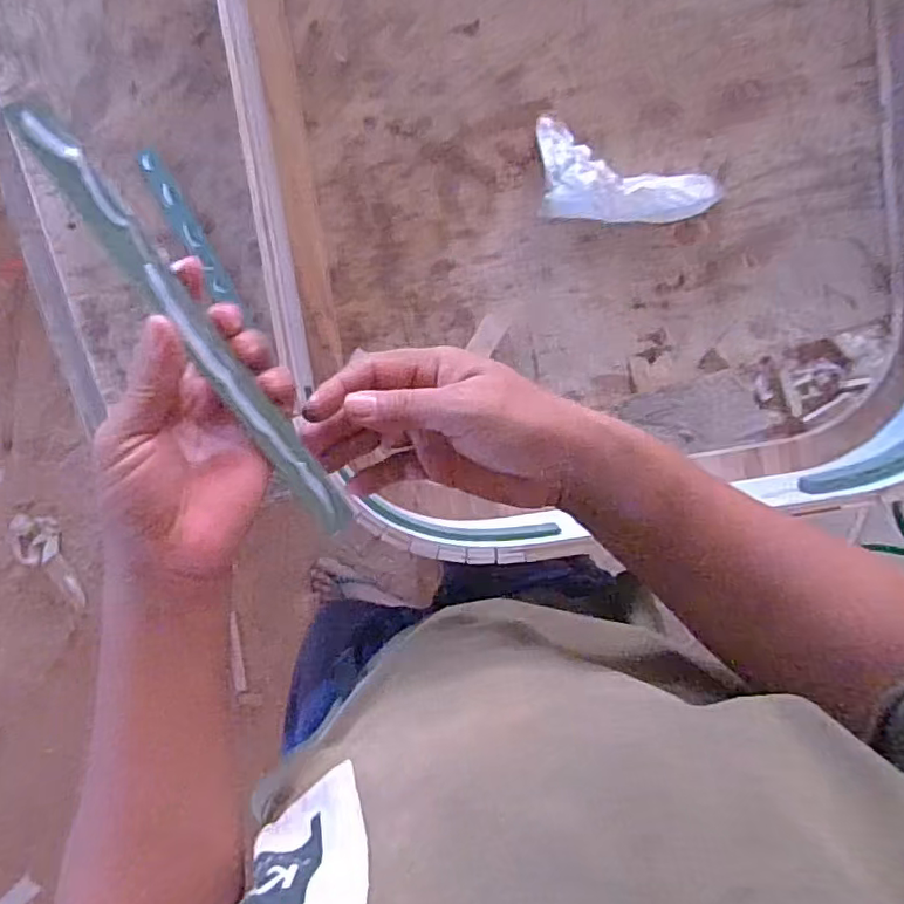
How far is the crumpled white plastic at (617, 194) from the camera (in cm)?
53.5
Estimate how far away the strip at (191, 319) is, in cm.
33.3
